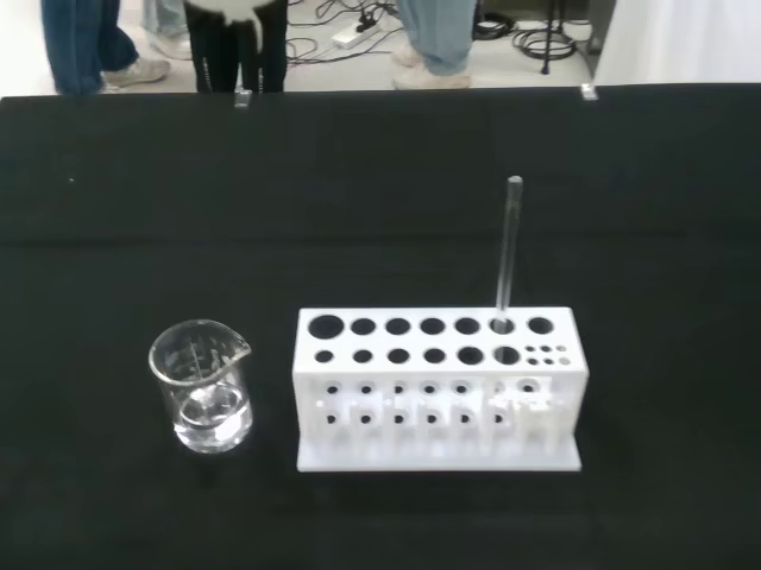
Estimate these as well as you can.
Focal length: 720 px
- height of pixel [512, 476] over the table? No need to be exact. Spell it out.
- zero millimetres
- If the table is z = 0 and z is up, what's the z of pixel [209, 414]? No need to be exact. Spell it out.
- forty-seven millimetres
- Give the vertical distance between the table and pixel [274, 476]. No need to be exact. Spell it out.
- zero millimetres
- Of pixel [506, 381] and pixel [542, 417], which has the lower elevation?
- pixel [542, 417]
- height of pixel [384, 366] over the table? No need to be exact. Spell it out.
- eighty-eight millimetres
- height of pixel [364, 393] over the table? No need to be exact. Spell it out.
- thirty-five millimetres
